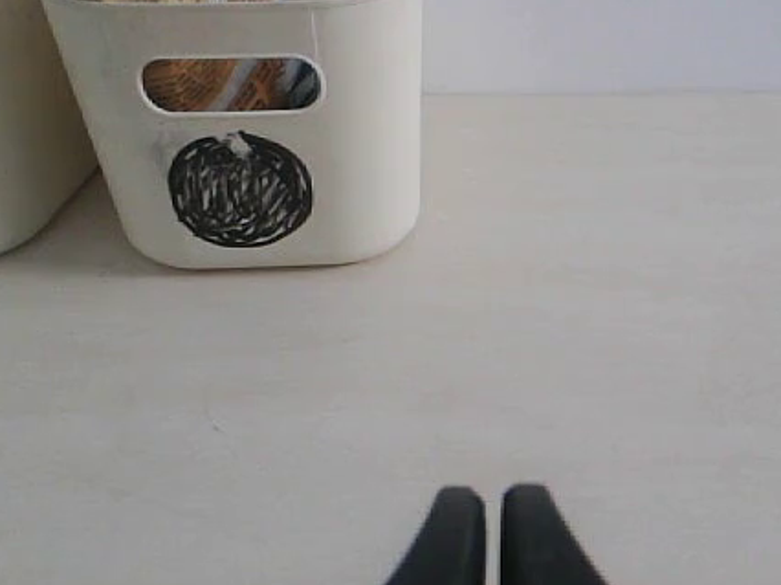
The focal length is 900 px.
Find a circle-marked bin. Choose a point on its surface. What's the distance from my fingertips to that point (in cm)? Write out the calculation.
Where the fingertips would meet: pixel (497, 546), depth: about 12.0 cm
Circle-marked bin: pixel (316, 184), depth: about 44.0 cm
Forward = object depth - fingertip depth = 44.0 - 12.0 = 32.0 cm
Right of the fingertips: about -9.0 cm
Down from the fingertips: about -9.1 cm
Total distance = sqrt(forward^2 + right^2 + down^2) = sqrt(32.0^2 + (-9.0)^2 + (-9.1)^2) = 34.5 cm
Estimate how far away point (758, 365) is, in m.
0.41
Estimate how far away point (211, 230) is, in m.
0.45
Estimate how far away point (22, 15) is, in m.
0.45
